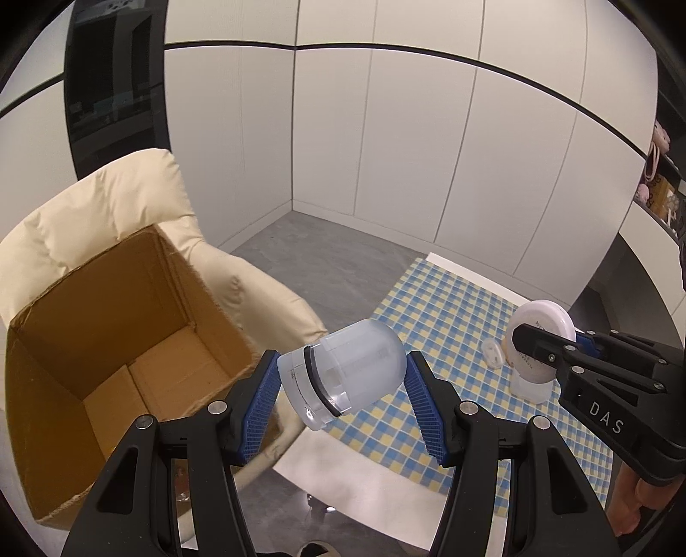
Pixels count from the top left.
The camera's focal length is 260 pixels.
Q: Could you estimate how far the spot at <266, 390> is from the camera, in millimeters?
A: 94mm.
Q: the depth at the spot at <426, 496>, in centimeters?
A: 23.5cm.
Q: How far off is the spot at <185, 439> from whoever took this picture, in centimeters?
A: 6.2cm.
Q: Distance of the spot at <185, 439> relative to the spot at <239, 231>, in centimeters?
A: 136.2cm.
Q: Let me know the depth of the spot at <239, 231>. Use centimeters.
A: 128.5cm.
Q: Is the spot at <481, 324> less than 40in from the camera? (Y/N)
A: Y.
